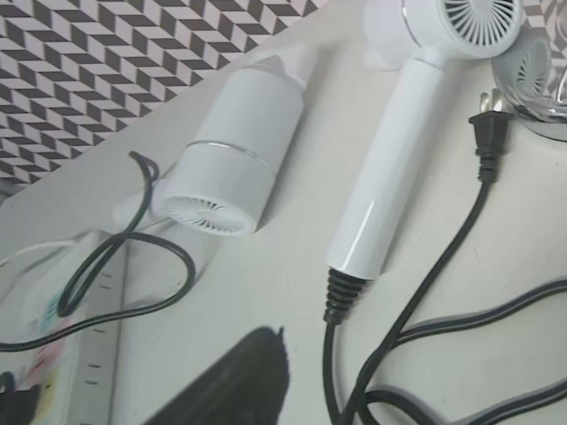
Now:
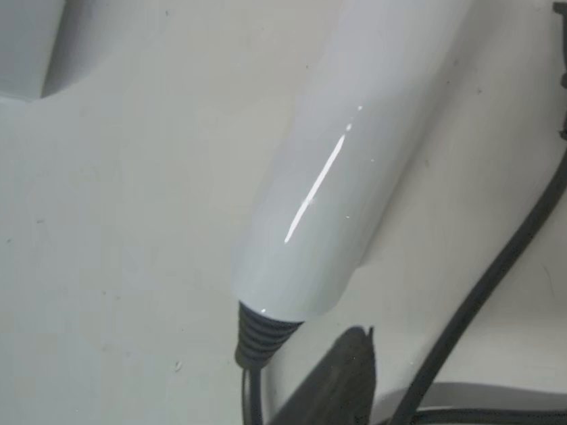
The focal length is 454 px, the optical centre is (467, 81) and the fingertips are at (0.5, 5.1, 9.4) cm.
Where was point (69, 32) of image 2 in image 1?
[274, 195]
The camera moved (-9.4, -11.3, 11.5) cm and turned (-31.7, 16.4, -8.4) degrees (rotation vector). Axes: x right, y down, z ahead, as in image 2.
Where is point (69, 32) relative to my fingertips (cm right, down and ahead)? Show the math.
Same point in image 1: (274, 195)
Lens distortion: small, but non-square pixels can throw off triangulation
Depth by eye ~ 17.6 cm
Right of the camera ~ -15.6 cm
Down from the camera ~ -1.8 cm
Offset = (right, down, depth) - fingertips = (-15.6, -1.8, 17.6) - (0.5, 5.1, 9.4) = (-16.1, -6.9, 8.2) cm
If I closed now, would that point be between the fingertips? no
